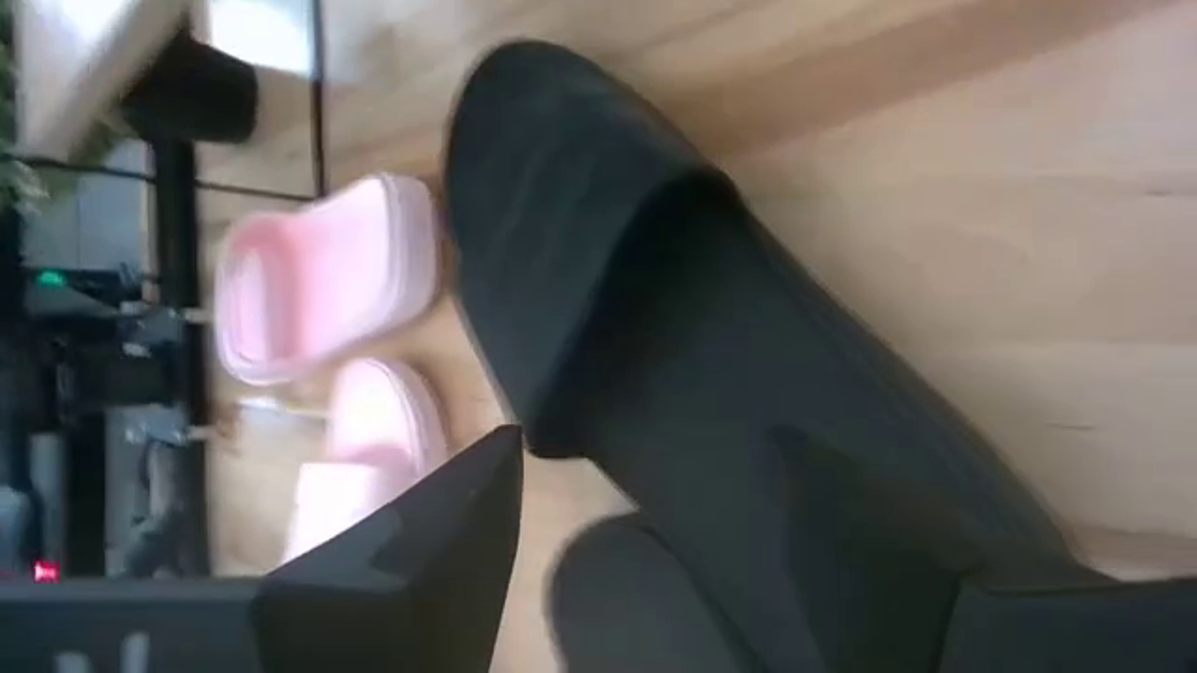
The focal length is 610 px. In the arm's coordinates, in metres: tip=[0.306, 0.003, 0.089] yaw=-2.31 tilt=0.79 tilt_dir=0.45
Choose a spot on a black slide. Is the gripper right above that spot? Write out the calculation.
Black slide: pixel (676, 352)
Spot straight below the gripper: (820, 391)
Gap right in the image ≈ -0.044 m
Gap up in the image ≈ 0.008 m
Image right, in the arm's axes = (cos(yaw), sin(yaw)) = (cos(-2.31), sin(-2.31)) = (-0.674, -0.739)
Image up, in the arm's axes = (-sin(yaw), cos(yaw)) = (0.739, -0.674)
Move = gap right × image right + gap up × image up = -0.044 × (-0.674, -0.739) + 0.008 × (0.739, -0.674) = (0.036, 0.027) m
Target = tip + move = (0.306, 0.003) + (0.036, 0.027) = (0.342, 0.030) m
Distance to move = √(0.036² + 0.027²) = 0.045 m
Lined up (within 0.02 m)? 0.045 ≥ 0.02, so no
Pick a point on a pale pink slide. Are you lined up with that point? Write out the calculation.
Pale pink slide: pixel (384, 445)
Spot straight below the gripper: (820, 391)
Gap right in the image ≈ -0.220 m
Gap up in the image ≈ -0.054 m
Image right, in the arm's axes = (cos(yaw), sin(yaw)) = (cos(-2.31), sin(-2.31)) = (-0.674, -0.739)
Image up, in the arm's axes = (-sin(yaw), cos(yaw)) = (0.739, -0.674)
Move = gap right × image right + gap up × image up = -0.220 × (-0.674, -0.739) + (-0.054) × (0.739, -0.674) = (0.108, 0.199) m
Target = tip + move = (0.306, 0.003) + (0.108, 0.199) = (0.414, 0.202) m
Distance to move = √(0.108² + 0.199²) = 0.226 m
Lined up (within 0.02 m)? 0.226 ≥ 0.02, so no
